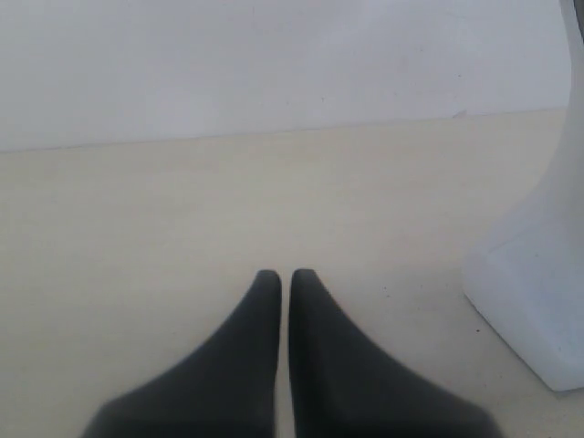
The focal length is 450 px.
(1) Is the surface at <171, 315> more than 0.3 m from where the picture was taken? Reply YES or NO.
Solution: YES
(2) Estimate the camera's range to the surface at <306, 155>. Tell me briefly.
Solution: About 0.633 m.
(3) Compared with the surface at <466, 375>, is the surface at <18, 68> closer to the camera? Reply YES or NO.
Solution: NO
